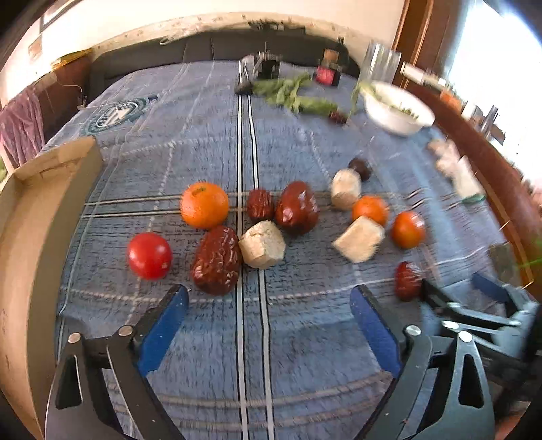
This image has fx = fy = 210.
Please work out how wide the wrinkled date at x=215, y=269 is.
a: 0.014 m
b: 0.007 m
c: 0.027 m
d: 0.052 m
c
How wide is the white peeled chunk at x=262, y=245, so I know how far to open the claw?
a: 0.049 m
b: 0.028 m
b
